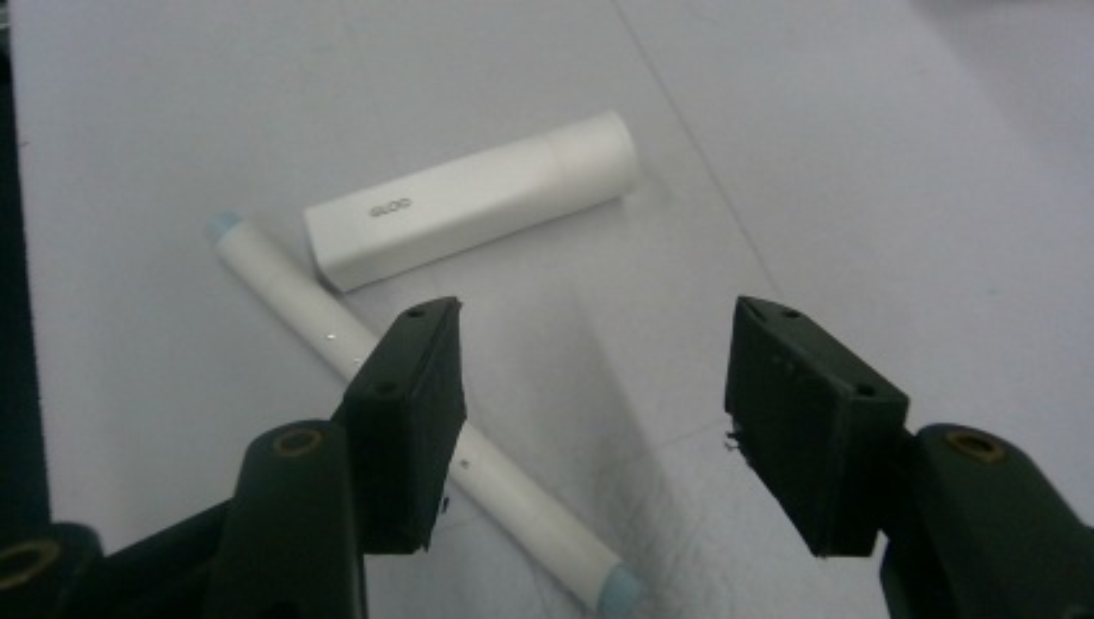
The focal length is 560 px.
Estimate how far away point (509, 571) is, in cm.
13.6
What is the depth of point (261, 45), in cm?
19.0
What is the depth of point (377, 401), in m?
0.067
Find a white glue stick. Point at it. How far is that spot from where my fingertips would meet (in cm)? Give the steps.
Where the fingertips would meet: pixel (590, 341), depth ~ 11.2 cm
White glue stick: pixel (496, 192), depth ~ 14.8 cm
Forward = object depth - fingertip depth = 14.8 - 11.2 = 3.6 cm
Right of the fingertips ~ -2.2 cm
Down from the fingertips ~ -3.7 cm
Total distance = sqrt(forward**2 + right**2 + down**2) = sqrt(3.6**2 + (-2.2)**2 + (-3.7)**2) = 5.6 cm
